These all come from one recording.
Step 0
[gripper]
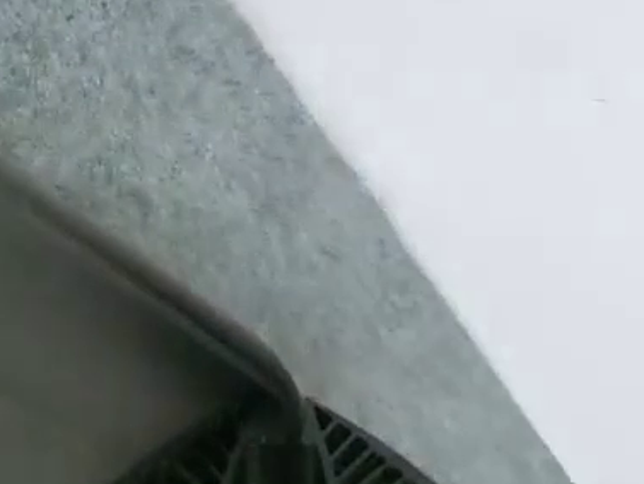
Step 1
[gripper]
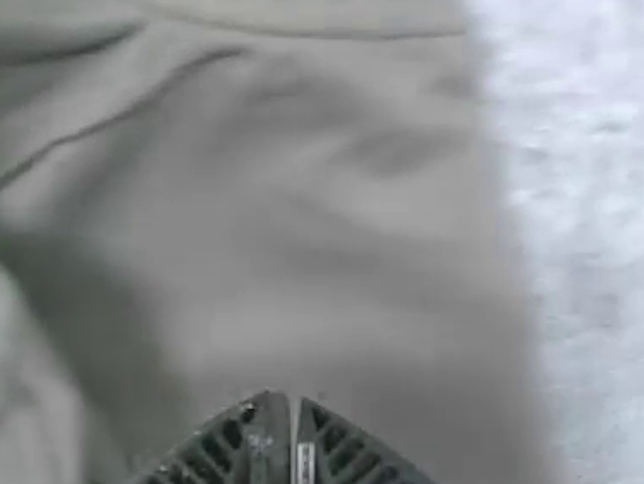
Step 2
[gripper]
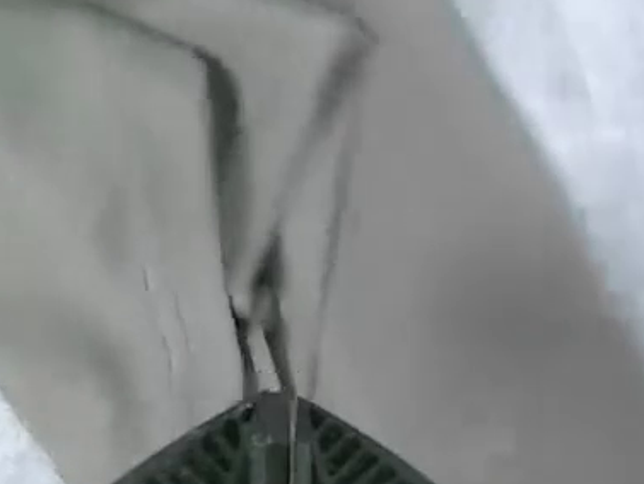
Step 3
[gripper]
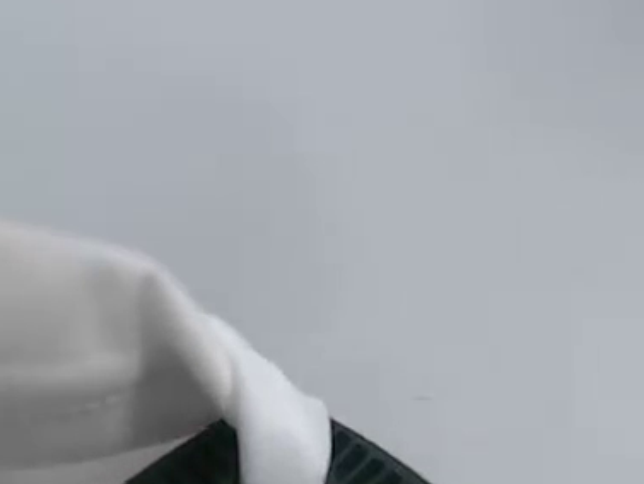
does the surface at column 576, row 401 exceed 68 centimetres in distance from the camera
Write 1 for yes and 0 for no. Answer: 0
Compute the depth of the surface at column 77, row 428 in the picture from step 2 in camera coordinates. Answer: 18.5 centimetres
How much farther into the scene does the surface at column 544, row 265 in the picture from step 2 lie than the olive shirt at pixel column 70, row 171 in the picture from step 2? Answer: 2.6 centimetres
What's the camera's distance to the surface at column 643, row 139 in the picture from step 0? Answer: 29.6 centimetres
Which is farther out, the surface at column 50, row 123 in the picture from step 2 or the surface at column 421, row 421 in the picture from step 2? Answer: the surface at column 421, row 421 in the picture from step 2
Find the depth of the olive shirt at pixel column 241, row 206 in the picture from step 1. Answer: 15.6 centimetres
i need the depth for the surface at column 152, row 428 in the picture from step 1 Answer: 15.7 centimetres
